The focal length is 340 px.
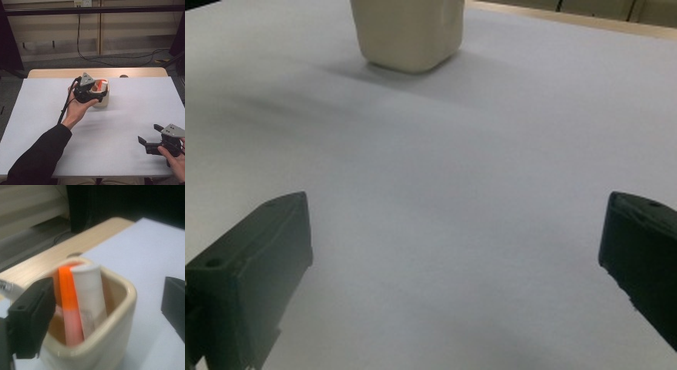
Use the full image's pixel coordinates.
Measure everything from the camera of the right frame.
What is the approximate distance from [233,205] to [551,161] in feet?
0.62

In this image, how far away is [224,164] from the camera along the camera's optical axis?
217 mm

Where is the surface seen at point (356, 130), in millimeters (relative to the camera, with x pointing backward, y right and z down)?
(-240, -54, -39)

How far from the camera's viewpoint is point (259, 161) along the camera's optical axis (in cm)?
21.9

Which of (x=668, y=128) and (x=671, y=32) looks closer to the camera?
(x=668, y=128)

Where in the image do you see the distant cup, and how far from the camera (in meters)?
(411,31), 0.265 meters

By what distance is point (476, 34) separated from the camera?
36.4cm

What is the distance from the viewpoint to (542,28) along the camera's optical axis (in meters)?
0.37

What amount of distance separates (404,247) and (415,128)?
102mm

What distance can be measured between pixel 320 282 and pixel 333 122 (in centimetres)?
13.5

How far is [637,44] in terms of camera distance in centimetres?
32.7

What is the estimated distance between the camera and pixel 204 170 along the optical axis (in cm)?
21.4

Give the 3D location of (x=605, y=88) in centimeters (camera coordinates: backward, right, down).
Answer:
(-26.9, 14.0, -7.7)

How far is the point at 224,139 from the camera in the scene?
238 millimetres

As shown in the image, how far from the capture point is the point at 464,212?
0.590ft

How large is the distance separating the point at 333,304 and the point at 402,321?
3.2cm

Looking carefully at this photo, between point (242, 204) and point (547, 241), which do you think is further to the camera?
point (242, 204)

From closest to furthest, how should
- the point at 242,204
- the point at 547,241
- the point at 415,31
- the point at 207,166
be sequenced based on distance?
1. the point at 547,241
2. the point at 242,204
3. the point at 207,166
4. the point at 415,31
